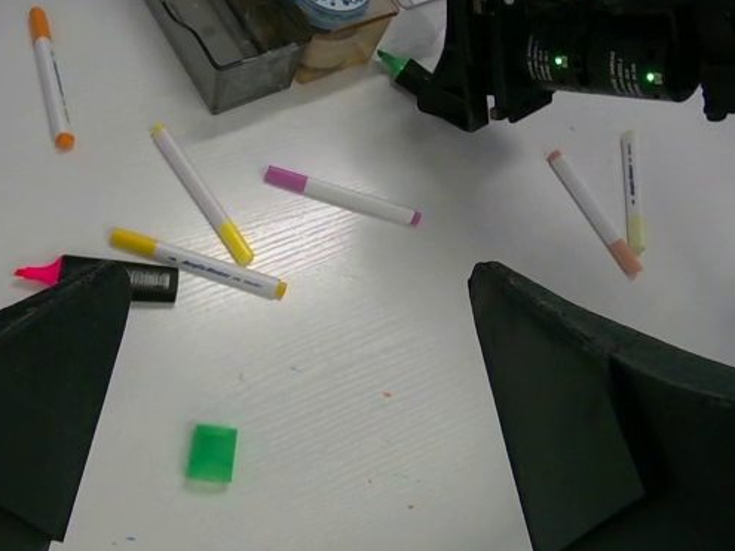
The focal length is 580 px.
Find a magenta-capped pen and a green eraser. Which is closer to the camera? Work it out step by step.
Magenta-capped pen: pixel (340, 196), depth ≈ 44.2 cm
Green eraser: pixel (211, 453), depth ≈ 34.5 cm
Compare the depths: 34.5 < 44.2
Closer to the camera: green eraser
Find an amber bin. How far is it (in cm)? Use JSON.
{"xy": [354, 45], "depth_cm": 47.0}
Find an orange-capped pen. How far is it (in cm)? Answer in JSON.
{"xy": [49, 79], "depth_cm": 42.1}
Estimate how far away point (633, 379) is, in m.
0.075
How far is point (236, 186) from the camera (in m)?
0.429
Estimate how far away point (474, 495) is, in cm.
37.8
